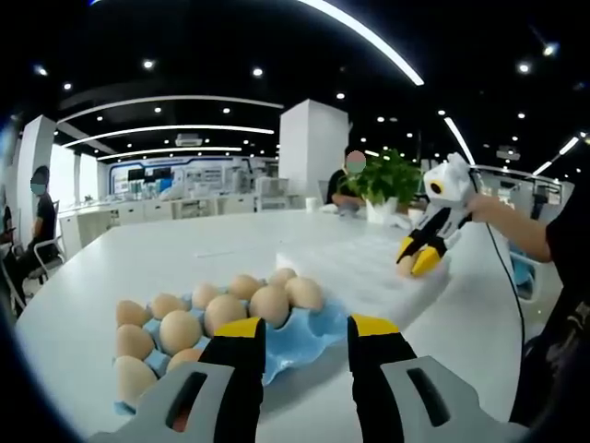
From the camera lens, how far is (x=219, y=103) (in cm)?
345.9

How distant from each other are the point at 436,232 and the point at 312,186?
3.225 meters

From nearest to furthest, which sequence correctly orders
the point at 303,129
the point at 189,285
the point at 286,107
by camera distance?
the point at 189,285 → the point at 303,129 → the point at 286,107

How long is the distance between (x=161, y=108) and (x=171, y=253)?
471.8cm

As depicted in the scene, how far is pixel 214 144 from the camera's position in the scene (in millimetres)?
5834

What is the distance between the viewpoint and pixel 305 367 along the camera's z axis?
0.491ft

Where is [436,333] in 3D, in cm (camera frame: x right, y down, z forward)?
(16.7, 13.3, 17.2)

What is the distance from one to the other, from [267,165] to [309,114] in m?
3.207

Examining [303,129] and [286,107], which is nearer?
[303,129]

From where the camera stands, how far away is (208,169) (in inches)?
236.99

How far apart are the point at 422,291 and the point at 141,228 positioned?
979 millimetres

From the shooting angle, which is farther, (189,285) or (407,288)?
(189,285)

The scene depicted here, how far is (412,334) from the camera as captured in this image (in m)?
0.181

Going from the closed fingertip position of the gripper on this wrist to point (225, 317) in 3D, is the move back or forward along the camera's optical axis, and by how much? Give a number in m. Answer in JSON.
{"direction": "forward", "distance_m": 0.022}

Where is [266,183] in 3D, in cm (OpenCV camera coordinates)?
(-56.3, -69.7, 309.6)

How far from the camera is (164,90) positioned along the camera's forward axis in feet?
7.628

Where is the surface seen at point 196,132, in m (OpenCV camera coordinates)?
(-3.341, -2.987, 5.078)

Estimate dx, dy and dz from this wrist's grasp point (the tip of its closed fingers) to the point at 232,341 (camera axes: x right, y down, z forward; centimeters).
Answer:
(-2.9, 0.3, -4.9)

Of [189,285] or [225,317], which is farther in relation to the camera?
[189,285]

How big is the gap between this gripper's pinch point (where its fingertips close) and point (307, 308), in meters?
0.076

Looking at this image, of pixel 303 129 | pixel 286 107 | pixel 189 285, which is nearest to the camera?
pixel 189 285

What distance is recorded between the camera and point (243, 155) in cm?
624.7

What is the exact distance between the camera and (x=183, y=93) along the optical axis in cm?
263.9

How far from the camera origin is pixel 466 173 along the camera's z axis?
218mm

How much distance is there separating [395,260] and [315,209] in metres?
0.892

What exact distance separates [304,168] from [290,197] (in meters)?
0.593

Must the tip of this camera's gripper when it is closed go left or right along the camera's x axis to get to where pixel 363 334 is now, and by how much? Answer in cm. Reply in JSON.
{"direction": "right", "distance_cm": 3.3}
